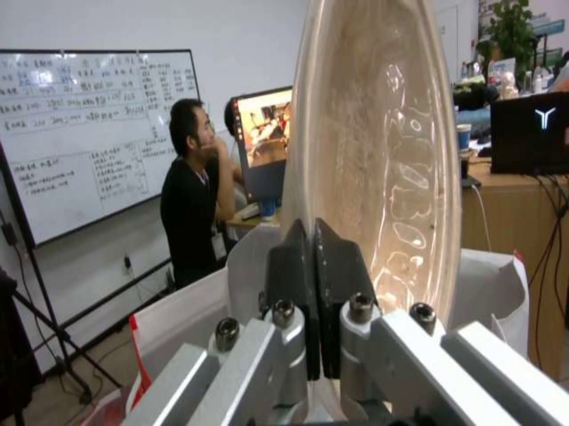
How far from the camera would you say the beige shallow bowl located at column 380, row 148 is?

0.2 meters.

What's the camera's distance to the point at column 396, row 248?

0.2 meters.

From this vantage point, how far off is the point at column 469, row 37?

4.6 meters.

